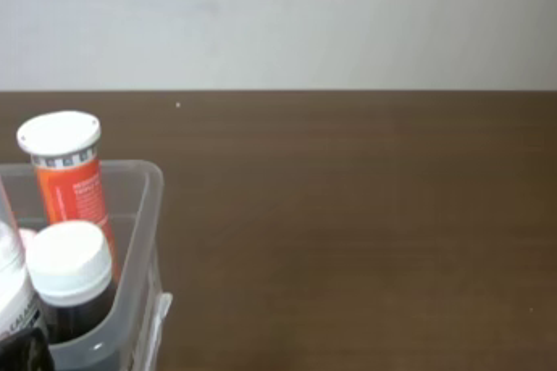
How much reach is still needed along the approach axis to get level with the white cap at <70, 254>? I need it in cm. 9.7 centimeters
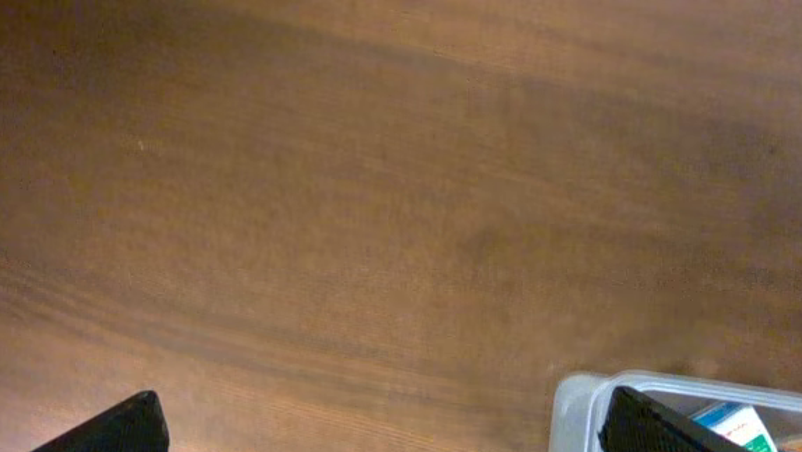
How much reach is still needed along the approach axis to get level with the container at <797, 413>? I need it in cm. 16.6 centimeters
